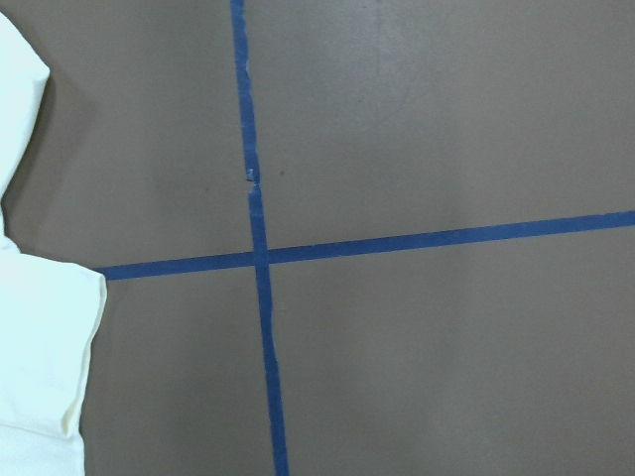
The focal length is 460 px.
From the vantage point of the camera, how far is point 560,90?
0.31 metres

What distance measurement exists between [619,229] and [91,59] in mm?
389

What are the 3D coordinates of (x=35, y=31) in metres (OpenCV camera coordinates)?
(-0.210, -0.153, 0.339)

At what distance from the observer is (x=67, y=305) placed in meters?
0.32

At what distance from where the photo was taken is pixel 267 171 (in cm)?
32.2

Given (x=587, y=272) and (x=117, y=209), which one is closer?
(x=587, y=272)

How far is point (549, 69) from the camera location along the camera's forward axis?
313 mm

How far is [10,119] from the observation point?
32.5cm

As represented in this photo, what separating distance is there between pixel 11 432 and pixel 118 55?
0.28m

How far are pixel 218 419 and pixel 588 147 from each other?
1.029ft

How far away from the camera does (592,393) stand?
303 mm

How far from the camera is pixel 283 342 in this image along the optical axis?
31.7 centimetres

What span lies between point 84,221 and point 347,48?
224 millimetres

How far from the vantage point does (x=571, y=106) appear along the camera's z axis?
311mm

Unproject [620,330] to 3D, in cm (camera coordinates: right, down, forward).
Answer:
(20.0, 6.3, 30.4)

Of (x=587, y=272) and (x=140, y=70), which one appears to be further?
(x=140, y=70)

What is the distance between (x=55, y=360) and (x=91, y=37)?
9.22 inches

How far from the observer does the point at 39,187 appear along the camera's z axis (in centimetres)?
33.3

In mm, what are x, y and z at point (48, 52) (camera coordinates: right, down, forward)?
(-200, -136, 337)

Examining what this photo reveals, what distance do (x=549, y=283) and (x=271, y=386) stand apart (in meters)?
0.20
